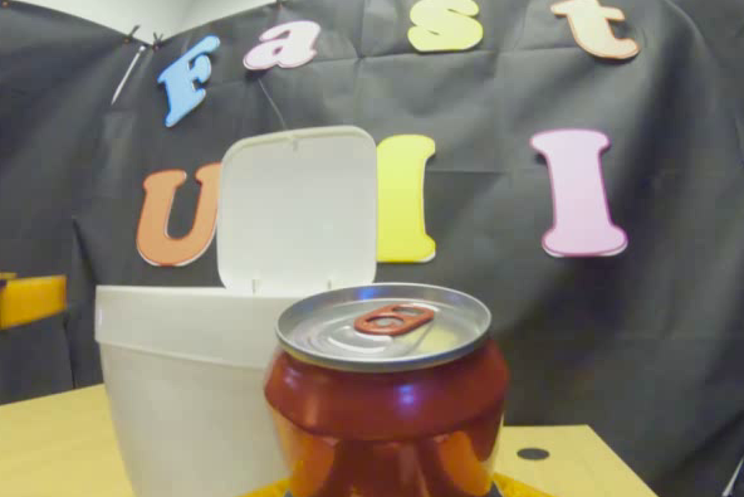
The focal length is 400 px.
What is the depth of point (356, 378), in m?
0.082
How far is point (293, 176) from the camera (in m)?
0.400
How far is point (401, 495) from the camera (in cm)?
8.6
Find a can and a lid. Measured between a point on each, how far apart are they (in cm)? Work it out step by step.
Can: pixel (385, 379), depth ≈ 8.2 cm
Lid: pixel (390, 325), depth ≈ 9.8 cm
Offset across the image ≈ 1.2 cm
Depth offset = 9.8 - 8.2 = 1.6 cm
Total distance = sqrt(offset across the image^2 + depth offset^2) = sqrt(1.2^2 + 1.6^2) = 2.0 cm
